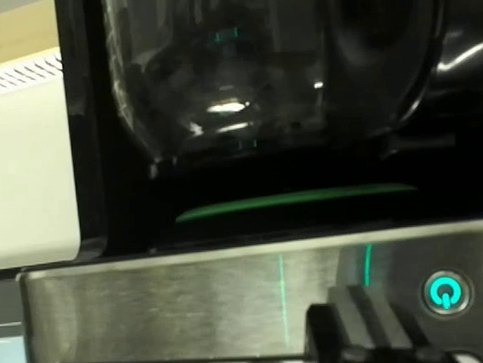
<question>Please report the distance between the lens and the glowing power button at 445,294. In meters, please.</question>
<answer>0.164m</answer>
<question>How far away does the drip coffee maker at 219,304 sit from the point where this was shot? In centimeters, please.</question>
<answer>19.3cm</answer>
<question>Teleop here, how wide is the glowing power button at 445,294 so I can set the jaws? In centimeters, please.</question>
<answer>1.2cm</answer>
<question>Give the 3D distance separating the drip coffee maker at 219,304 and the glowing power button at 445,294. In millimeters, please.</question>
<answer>68mm</answer>
